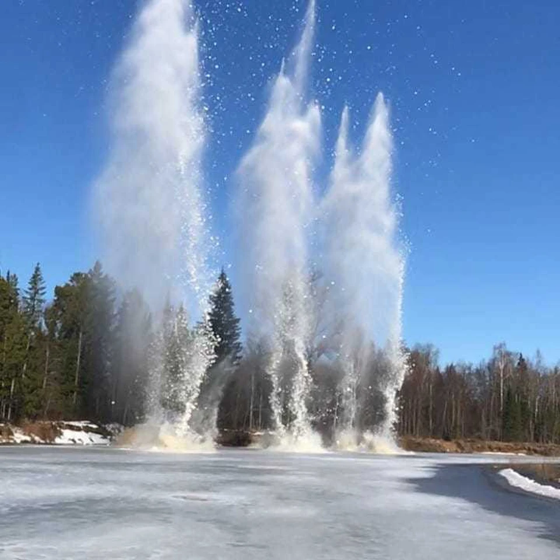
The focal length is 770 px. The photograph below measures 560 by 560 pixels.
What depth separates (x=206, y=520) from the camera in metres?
12.7

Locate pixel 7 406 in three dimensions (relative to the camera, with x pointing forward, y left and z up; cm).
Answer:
(5925, 2087, -973)

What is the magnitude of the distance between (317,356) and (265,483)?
3579 centimetres

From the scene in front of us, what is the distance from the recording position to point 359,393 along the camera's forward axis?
191ft

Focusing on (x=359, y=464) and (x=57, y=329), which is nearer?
(x=359, y=464)

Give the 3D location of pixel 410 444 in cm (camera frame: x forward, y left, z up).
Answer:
(6600, -1119, -1403)

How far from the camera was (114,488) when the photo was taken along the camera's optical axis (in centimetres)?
1728

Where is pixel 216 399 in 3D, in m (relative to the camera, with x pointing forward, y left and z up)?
(61.69, 5.10, -9.57)

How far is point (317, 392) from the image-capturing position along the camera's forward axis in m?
56.6

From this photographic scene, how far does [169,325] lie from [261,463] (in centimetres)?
1875

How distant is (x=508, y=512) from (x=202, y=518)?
6.55m

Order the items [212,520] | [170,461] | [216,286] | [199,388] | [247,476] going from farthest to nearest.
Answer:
[216,286], [199,388], [170,461], [247,476], [212,520]

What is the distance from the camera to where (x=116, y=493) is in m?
16.3

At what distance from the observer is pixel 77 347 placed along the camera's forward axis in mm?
75125

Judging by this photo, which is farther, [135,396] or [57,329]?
[57,329]

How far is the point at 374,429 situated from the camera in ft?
188

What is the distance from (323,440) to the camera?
56969 mm

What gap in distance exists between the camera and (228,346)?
7669 cm

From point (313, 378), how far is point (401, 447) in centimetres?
1253

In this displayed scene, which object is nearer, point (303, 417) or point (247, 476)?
point (247, 476)

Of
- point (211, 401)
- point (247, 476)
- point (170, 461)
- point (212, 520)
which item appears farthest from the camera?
point (211, 401)

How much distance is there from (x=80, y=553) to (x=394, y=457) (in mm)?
38810

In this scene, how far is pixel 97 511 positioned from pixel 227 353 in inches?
2459
